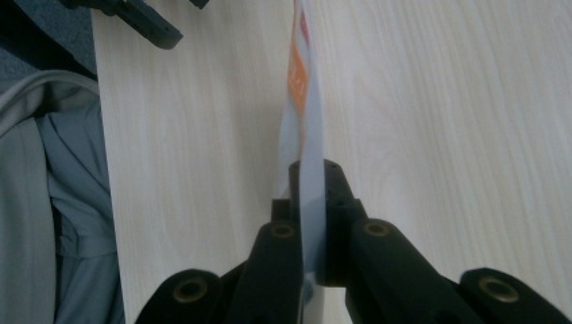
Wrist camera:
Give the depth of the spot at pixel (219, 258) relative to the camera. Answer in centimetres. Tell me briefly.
That's 26.4 centimeters.
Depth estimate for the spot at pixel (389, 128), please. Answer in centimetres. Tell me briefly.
Somewhere near 26.2 centimeters.
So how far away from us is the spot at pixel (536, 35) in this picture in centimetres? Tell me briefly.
Roughly 25.9 centimeters.
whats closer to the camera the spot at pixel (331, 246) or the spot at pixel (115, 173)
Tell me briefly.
The spot at pixel (331, 246), it seems.
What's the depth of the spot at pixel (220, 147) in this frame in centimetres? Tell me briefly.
Its depth is about 27.0 centimeters.
